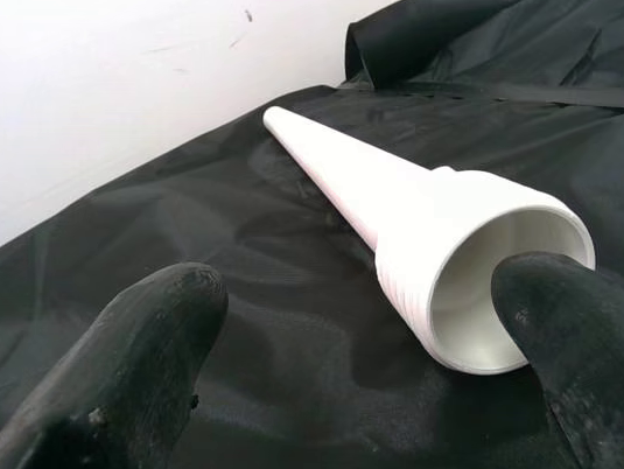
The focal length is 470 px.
Looking at the spot at pixel [64, 92] and the spot at pixel [407, 351], the one further back is the spot at pixel [64, 92].
As far as I can tell, the spot at pixel [99, 350] is 65 millimetres from the camera.
Of the two, the spot at pixel [312, 214] and the spot at pixel [201, 280], the one nearest the camera is the spot at pixel [201, 280].
Looking through the camera, the spot at pixel [440, 425] is about 110 millimetres away.
From the spot at pixel [64, 92] to the spot at pixel [201, 280] it is 382 millimetres.
From where the picture was taken, the spot at pixel [151, 53] is about 417 millimetres away.
